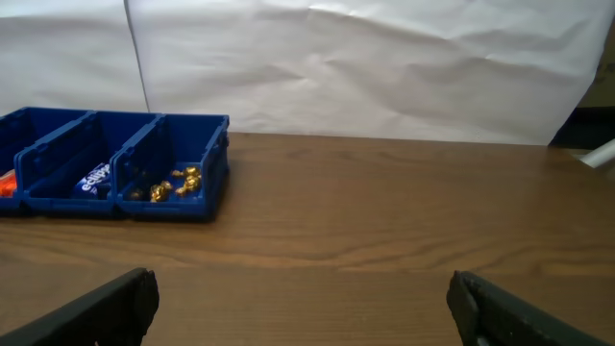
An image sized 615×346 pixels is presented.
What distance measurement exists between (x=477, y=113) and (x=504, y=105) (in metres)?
0.050

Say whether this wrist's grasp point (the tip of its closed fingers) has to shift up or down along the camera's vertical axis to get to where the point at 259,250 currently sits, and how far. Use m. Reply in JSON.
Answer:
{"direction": "down", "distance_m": 0.051}

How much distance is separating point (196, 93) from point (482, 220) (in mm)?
506

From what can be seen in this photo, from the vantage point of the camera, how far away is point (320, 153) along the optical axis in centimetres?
56.1

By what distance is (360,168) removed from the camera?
1.704 feet

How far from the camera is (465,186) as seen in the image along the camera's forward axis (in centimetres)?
48.9

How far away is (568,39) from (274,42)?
50.6 cm

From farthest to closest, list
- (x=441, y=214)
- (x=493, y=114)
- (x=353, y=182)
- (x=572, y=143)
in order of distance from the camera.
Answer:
(x=572, y=143), (x=493, y=114), (x=353, y=182), (x=441, y=214)

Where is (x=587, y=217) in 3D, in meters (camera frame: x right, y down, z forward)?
(0.393, 0.058, 0.435)

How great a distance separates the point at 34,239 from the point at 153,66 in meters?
0.333

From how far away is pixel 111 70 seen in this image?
0.548 meters

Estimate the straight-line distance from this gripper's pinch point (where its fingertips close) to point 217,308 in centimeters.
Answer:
21.5

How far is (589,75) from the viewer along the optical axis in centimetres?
57.0

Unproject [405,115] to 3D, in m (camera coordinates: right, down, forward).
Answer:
(0.193, -0.116, 0.605)

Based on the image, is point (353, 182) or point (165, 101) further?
point (165, 101)

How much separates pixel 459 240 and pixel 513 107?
1.230 feet

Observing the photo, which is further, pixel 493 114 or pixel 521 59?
pixel 493 114

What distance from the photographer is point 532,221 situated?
419 mm

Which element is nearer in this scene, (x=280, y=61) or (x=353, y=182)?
(x=353, y=182)

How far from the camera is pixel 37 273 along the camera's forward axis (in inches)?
11.86

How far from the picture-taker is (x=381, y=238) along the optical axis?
1.225 ft

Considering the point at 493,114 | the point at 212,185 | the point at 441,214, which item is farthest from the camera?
the point at 493,114

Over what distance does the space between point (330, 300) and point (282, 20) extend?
434 millimetres

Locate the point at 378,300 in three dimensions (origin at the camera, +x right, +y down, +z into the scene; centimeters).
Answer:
(6.8, 11.8, 29.7)

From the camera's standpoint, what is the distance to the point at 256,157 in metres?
0.537

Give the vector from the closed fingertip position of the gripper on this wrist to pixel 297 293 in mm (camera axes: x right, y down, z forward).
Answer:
(-8, 81, 199)

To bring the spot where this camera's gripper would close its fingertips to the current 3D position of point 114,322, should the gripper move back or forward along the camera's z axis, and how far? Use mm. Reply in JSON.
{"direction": "back", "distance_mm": 22}
